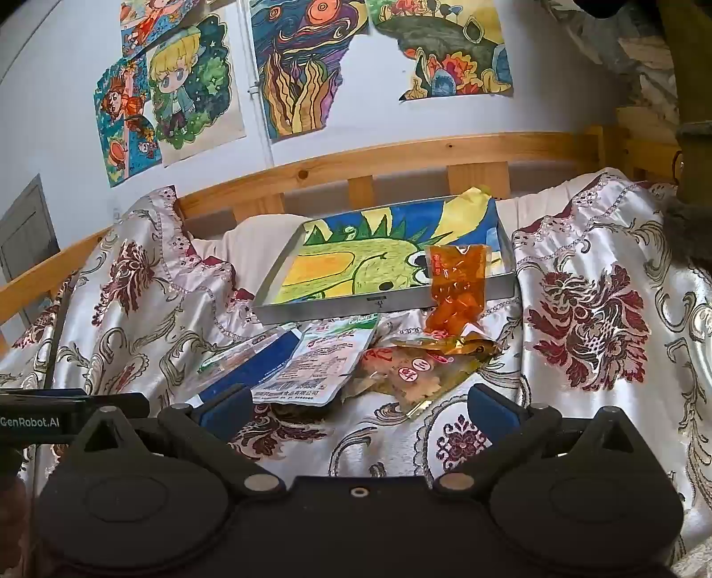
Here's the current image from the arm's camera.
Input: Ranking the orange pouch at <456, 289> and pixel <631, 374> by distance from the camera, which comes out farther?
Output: orange pouch at <456, 289>
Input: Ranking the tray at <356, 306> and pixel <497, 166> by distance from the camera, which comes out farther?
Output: pixel <497, 166>
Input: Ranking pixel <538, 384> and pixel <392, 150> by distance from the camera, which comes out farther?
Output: pixel <392, 150>
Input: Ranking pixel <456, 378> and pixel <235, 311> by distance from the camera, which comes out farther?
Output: pixel <235, 311>
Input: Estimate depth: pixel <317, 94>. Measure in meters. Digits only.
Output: 0.580
